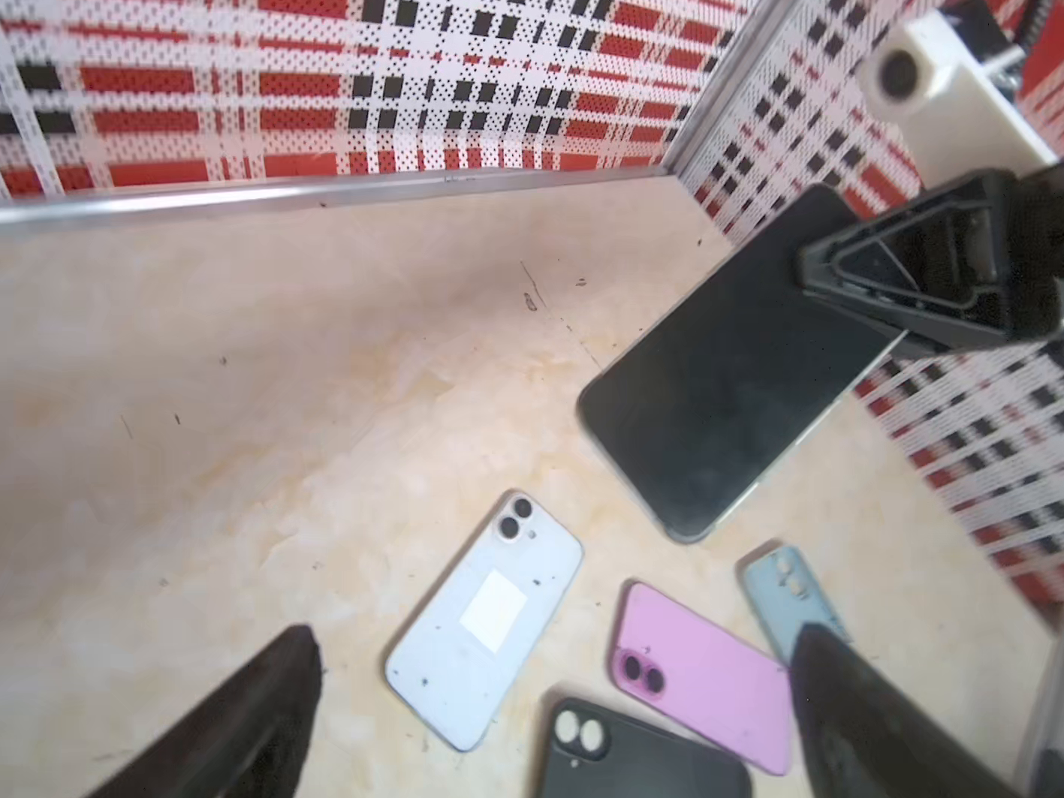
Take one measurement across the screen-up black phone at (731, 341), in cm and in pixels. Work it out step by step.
Physical size ≈ 6.7 cm
Opposite edges: (689, 294), (809, 426)
Apparent size = √((809 − 689)² + (426 − 294)²) = 178 px
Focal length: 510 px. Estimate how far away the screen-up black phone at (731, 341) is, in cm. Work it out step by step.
Distance = focal length × physical size ÷ apparent size = 510 × 6.7 ÷ 178 = 19.2 cm
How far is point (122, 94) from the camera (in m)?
0.379
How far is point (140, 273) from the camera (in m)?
0.366
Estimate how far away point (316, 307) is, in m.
0.410
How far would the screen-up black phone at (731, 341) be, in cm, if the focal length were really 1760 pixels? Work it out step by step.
Distance = focal length × physical size ÷ apparent size = 1760 × 6.7 ÷ 178 = 66.2 cm
